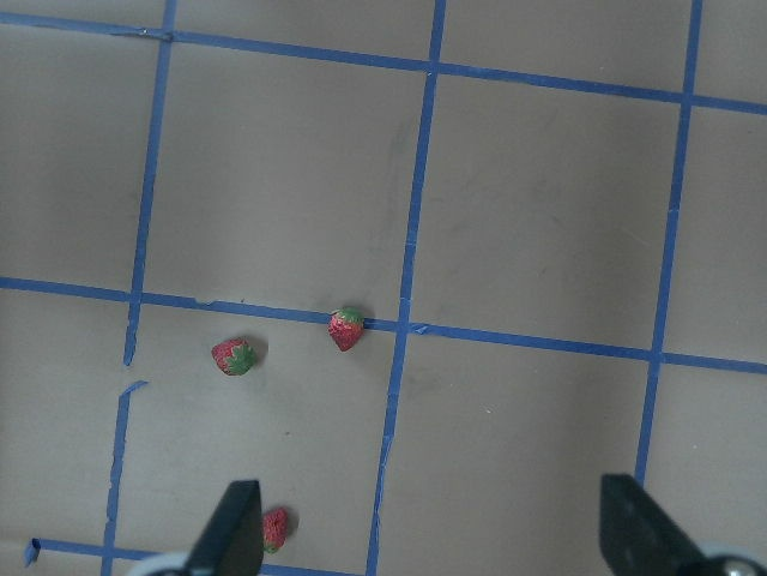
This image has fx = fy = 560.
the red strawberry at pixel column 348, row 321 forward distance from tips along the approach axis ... 32 cm
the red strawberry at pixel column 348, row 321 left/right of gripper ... left
